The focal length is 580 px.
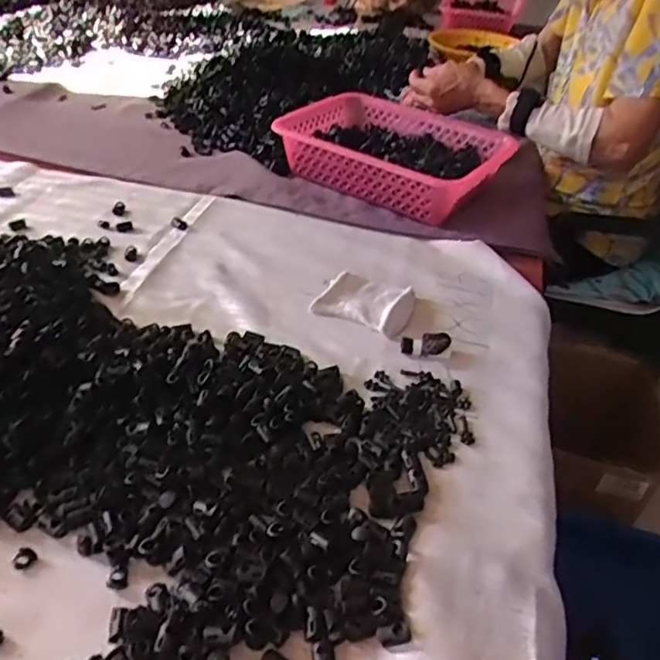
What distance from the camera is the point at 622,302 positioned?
792 mm

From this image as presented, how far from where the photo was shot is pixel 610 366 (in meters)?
0.782

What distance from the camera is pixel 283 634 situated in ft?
1.157

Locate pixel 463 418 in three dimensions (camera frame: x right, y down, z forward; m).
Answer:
(0.113, 0.075, 0.490)

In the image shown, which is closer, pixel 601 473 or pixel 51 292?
pixel 51 292

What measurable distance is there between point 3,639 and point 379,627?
227mm

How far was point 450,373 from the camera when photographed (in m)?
0.530

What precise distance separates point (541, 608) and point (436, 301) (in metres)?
0.313

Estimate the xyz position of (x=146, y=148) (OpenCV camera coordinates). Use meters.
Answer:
(-0.276, -0.272, 0.872)

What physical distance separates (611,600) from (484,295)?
36.7 cm

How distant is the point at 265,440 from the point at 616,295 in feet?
1.876

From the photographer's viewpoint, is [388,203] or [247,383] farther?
[388,203]

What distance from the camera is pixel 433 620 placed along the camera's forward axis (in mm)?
365

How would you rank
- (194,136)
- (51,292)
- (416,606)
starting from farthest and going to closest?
(194,136)
(51,292)
(416,606)

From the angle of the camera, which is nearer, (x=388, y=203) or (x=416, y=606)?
(x=416, y=606)

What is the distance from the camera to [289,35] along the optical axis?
3.830 feet

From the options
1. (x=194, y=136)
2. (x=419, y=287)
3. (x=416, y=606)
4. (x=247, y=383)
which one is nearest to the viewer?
(x=416, y=606)

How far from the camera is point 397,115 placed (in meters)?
0.818

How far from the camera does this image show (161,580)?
1.241 ft

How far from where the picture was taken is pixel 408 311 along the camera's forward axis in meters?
0.585

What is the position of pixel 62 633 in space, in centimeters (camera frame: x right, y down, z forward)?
(-16.3, 18.5, 35.3)

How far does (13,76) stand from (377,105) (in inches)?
26.13

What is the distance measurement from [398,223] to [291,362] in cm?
27.2
